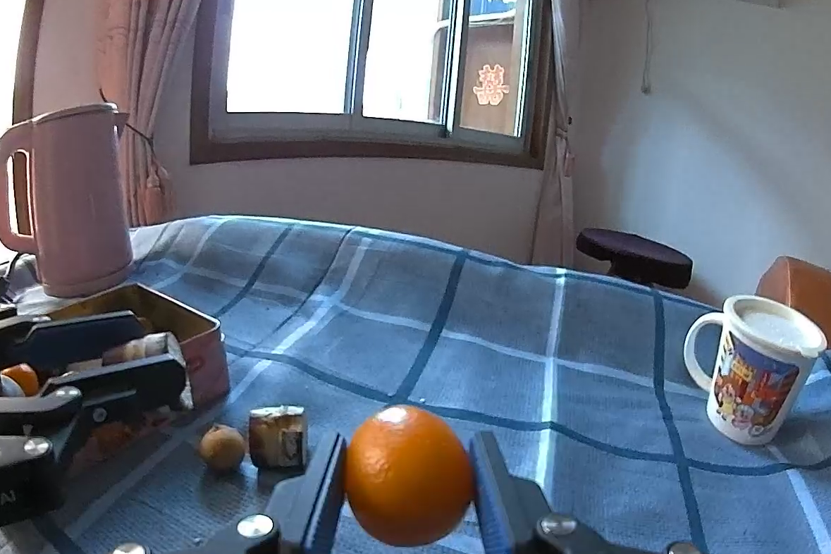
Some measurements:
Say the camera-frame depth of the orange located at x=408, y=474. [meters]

0.10 m.

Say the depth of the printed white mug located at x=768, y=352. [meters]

0.22 m.

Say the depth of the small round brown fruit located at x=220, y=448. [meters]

0.21 m.

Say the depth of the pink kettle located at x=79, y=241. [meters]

0.40 m.

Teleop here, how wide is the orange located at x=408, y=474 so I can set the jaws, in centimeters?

3 cm.

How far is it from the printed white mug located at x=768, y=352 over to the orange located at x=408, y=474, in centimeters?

28 cm.

